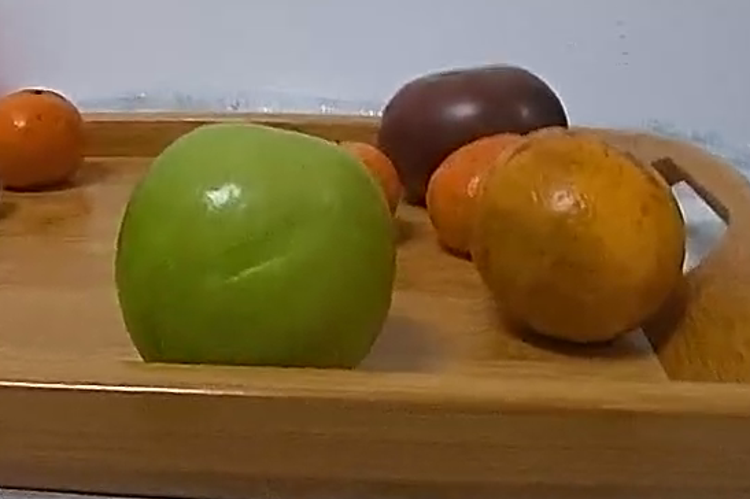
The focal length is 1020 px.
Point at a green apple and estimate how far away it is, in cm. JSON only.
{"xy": [257, 241], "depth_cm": 18.9}
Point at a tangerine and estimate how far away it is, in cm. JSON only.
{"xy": [36, 130], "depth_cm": 35.4}
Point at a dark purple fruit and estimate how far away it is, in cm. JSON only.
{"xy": [439, 111], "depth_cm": 33.4}
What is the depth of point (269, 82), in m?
0.728
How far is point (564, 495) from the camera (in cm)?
19.2
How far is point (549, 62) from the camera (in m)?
0.719
